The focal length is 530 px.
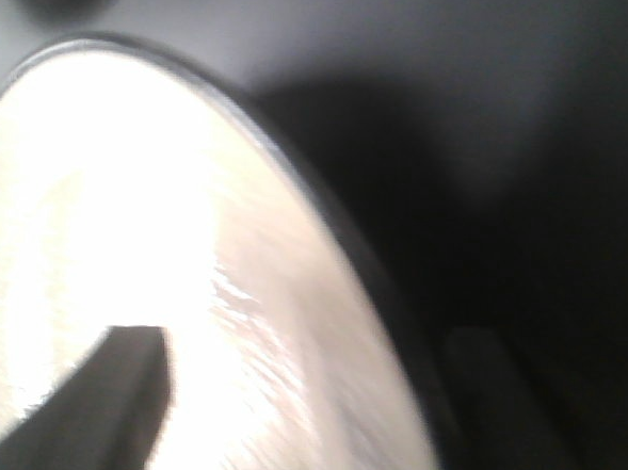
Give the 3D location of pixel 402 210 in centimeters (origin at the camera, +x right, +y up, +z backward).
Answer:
(2.5, 0.7, -14.7)

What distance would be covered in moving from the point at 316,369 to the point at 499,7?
98 millimetres

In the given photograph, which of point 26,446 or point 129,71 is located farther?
point 129,71

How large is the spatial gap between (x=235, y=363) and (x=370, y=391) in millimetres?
73

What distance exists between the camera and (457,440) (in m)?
0.085

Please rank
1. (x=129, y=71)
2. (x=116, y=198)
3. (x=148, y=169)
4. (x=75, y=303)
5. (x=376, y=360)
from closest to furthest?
1. (x=376, y=360)
2. (x=129, y=71)
3. (x=148, y=169)
4. (x=116, y=198)
5. (x=75, y=303)

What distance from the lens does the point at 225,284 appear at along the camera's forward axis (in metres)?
0.159

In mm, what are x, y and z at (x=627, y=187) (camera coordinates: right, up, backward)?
(66, 10, -114)

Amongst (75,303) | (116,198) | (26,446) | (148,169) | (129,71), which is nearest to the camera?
(26,446)

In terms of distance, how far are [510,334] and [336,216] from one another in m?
0.063

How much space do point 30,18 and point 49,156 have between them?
11.6cm

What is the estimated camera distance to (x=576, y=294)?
0.405 feet

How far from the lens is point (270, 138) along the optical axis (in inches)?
4.23

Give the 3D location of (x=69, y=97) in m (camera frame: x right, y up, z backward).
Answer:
(-0.072, 0.040, -0.155)

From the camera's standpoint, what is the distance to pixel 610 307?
4.69 inches

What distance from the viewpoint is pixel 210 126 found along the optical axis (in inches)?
4.75

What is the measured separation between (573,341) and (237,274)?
87mm

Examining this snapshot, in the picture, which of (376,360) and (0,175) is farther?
(0,175)

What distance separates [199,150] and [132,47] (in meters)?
0.030

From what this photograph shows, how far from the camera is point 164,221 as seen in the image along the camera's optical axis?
168 mm

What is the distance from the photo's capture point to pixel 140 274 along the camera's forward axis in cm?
19.0

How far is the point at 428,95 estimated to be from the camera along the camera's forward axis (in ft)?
0.448

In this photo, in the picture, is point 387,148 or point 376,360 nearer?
point 376,360
